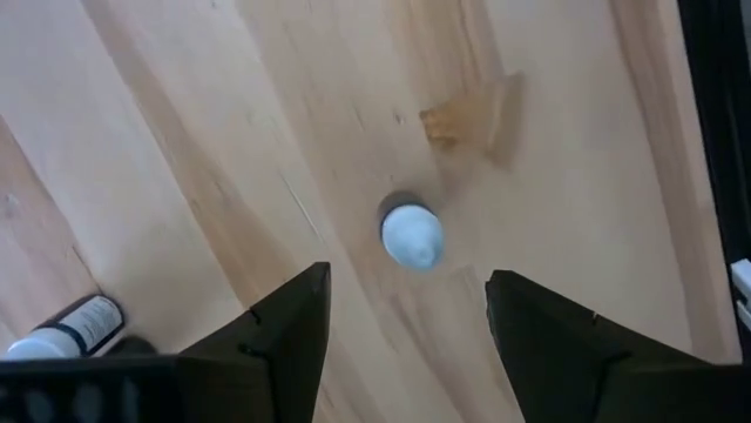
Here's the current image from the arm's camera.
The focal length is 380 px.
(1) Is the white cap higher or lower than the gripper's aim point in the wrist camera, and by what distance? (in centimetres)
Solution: That's 1.2 cm up, gripper frame.
